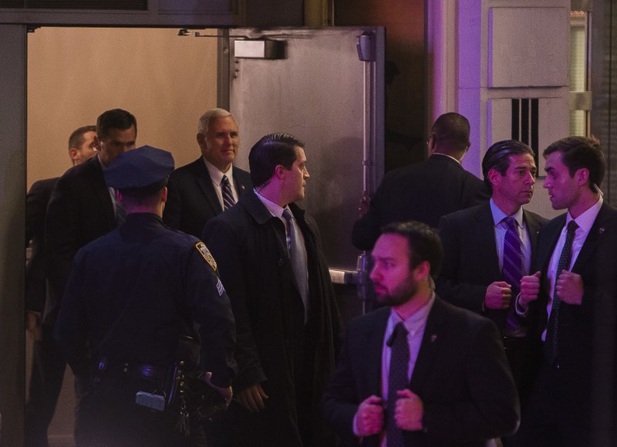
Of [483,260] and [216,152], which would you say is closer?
[483,260]

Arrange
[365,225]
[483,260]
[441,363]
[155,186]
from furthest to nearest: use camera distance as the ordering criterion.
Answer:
[365,225] → [483,260] → [155,186] → [441,363]

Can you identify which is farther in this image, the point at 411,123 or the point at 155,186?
the point at 411,123

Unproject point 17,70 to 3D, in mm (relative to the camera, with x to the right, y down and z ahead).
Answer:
(-1825, -957, 13633)

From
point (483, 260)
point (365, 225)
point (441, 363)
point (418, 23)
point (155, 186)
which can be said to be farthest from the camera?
point (418, 23)

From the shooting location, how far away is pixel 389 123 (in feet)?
49.0

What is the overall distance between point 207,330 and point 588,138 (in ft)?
8.12

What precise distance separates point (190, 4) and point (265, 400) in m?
4.63

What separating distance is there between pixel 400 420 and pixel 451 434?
16 centimetres

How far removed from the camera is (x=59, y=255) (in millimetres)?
12484

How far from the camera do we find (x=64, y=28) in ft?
54.3

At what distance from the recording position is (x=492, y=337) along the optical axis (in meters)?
6.91

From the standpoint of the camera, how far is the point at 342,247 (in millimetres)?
13945

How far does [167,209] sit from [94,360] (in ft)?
12.6

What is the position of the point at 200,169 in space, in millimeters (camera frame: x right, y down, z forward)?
(-641, -319, 12859)

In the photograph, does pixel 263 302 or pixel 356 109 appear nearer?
pixel 263 302

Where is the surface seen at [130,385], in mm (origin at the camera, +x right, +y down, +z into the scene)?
(-694, 633, 8492)

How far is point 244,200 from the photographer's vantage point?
10219 mm

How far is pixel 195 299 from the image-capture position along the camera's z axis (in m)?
8.52

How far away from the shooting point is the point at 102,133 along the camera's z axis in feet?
42.3

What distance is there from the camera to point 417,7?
14859mm

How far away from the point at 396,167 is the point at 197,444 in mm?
5956

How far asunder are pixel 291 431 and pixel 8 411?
4125mm
